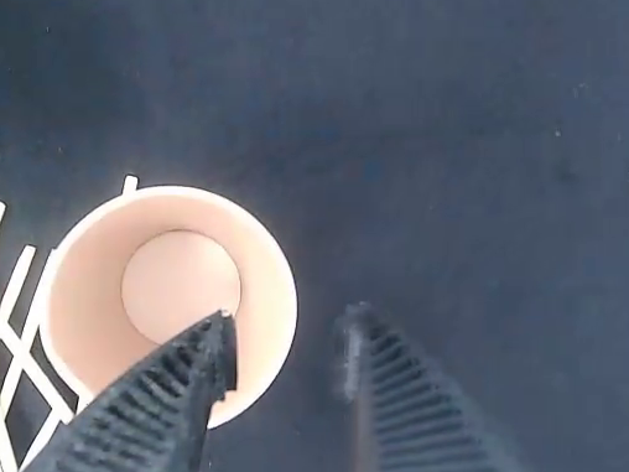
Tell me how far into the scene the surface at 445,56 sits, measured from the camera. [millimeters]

The camera is 293 millimeters from the surface at 445,56.

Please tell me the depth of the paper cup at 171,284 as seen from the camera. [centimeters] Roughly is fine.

I'd say 27 centimeters.

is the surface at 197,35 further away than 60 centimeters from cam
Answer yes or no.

No.

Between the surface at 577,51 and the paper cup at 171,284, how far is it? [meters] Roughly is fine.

Around 0.24 meters.

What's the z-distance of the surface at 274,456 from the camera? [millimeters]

Depth: 275 millimeters.

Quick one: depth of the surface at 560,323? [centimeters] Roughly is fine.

About 30 centimeters from the camera.

